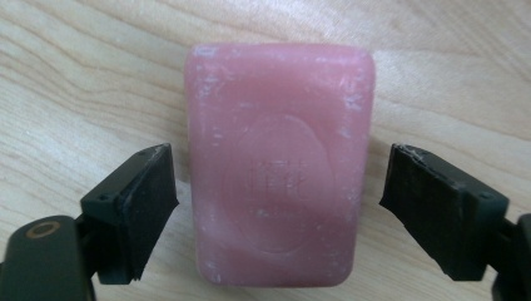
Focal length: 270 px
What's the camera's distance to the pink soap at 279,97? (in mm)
The pink soap at 279,97 sits about 65 mm away.
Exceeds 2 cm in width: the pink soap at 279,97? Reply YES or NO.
YES
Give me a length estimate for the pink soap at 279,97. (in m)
I'd say 0.070 m.
